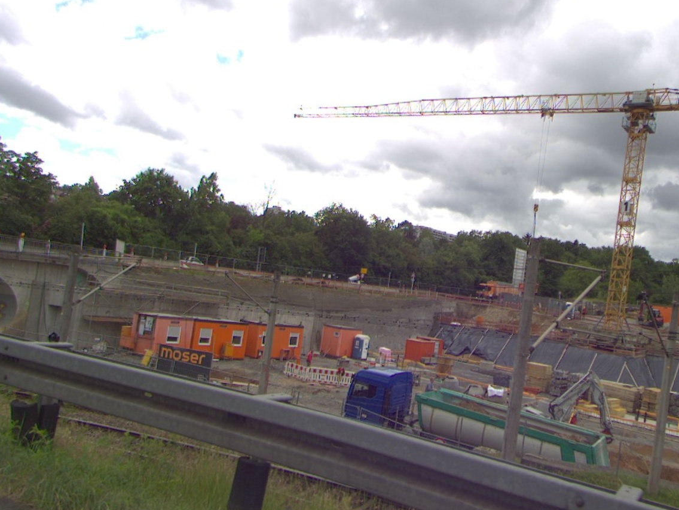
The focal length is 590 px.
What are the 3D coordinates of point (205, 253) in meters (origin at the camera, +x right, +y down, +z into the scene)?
(-16.11, -0.05, 75.37)

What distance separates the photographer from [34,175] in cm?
6556

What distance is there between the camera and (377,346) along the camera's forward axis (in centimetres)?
6880

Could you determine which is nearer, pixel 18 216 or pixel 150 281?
pixel 150 281

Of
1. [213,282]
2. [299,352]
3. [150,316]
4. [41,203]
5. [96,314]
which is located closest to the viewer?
[150,316]

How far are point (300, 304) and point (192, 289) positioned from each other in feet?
39.5

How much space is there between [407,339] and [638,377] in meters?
24.4

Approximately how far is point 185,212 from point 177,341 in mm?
33978

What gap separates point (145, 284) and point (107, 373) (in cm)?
1688

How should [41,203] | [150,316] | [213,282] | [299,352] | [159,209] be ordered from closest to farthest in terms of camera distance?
[150,316] < [299,352] < [213,282] < [41,203] < [159,209]

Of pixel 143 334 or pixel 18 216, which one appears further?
pixel 18 216

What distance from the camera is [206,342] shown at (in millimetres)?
47536

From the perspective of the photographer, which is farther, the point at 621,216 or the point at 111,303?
the point at 621,216

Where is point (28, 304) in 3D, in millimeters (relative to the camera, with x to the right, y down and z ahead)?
(-22080, 3569, 45773)

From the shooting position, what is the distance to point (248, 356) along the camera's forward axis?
49551mm

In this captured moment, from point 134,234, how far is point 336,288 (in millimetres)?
23151

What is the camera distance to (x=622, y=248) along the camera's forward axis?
65.5 metres

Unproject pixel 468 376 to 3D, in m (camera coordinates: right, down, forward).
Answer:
(12.61, 11.44, 56.17)

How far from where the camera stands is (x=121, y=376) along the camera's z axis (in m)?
36.0

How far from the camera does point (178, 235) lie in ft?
245

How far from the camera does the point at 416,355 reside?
2465 inches

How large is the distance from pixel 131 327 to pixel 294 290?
23858mm

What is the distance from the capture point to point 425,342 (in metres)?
62.7
